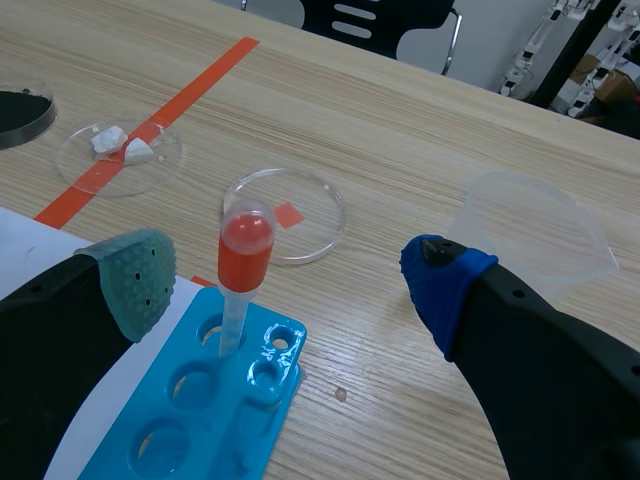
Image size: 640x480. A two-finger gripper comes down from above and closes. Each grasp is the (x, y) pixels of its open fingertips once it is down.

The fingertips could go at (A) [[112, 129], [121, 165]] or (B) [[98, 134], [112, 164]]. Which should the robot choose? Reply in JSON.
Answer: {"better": "B", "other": "blocked"}

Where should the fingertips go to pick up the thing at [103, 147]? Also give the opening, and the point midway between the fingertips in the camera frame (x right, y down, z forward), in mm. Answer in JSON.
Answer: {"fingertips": [[106, 126], [106, 172]], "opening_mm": 55, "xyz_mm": [-172, -70, 302]}

